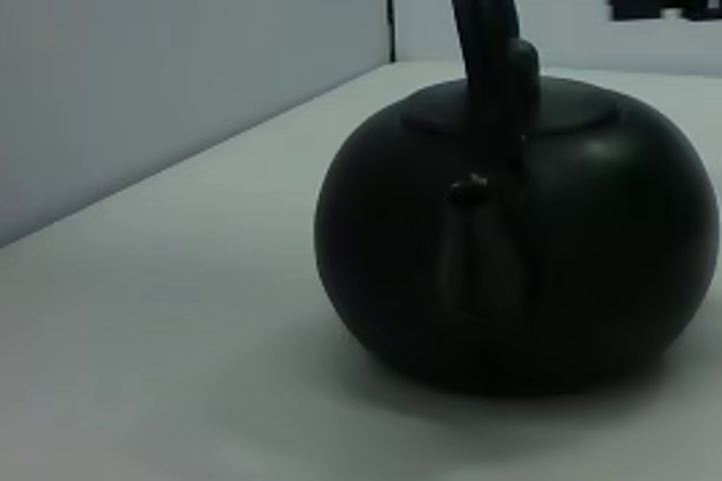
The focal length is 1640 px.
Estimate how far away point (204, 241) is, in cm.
71.1
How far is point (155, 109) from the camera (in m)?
0.811
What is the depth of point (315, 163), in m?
0.815
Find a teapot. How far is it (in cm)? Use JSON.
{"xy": [517, 239], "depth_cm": 48.5}
